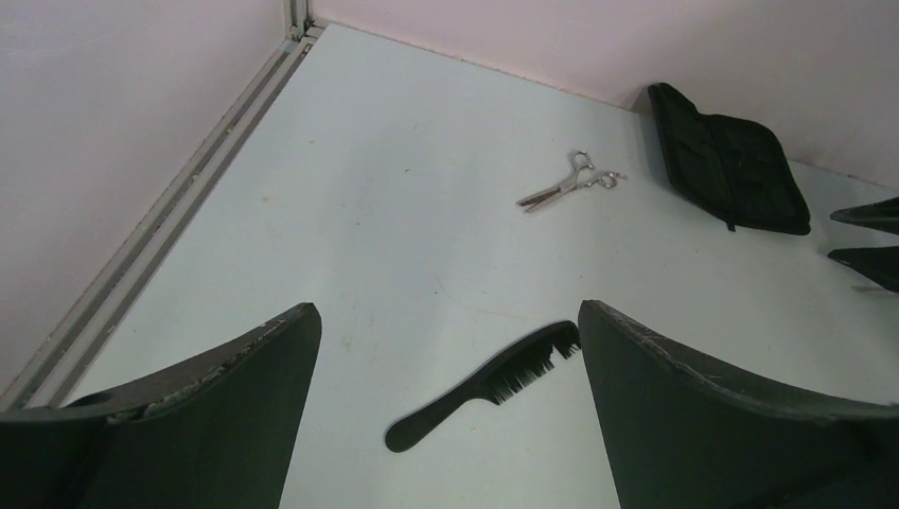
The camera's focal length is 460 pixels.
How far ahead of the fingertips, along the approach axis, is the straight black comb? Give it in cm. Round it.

10 centimetres along the approach axis.

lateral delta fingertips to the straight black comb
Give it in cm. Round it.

From here, 6 centimetres to the right.

